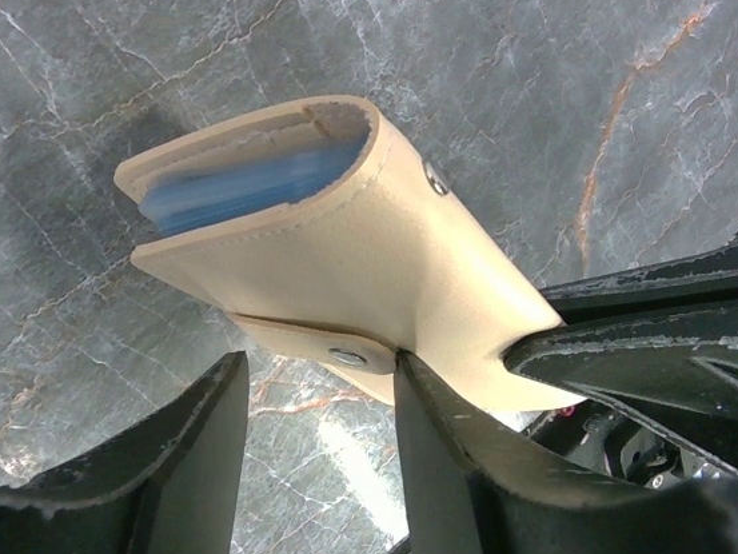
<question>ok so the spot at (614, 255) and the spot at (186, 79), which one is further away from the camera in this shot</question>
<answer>the spot at (614, 255)</answer>
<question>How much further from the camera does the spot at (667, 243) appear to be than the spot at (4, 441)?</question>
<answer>approximately 14.1 cm</answer>
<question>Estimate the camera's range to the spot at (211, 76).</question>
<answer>approximately 15.2 cm</answer>
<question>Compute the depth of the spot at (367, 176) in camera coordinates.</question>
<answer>approximately 9.4 cm</answer>
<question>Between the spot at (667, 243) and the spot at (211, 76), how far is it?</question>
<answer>approximately 22.9 cm</answer>
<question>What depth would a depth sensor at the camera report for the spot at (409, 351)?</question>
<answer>approximately 13.8 cm</answer>
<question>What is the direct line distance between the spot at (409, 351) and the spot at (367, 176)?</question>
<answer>approximately 5.7 cm</answer>
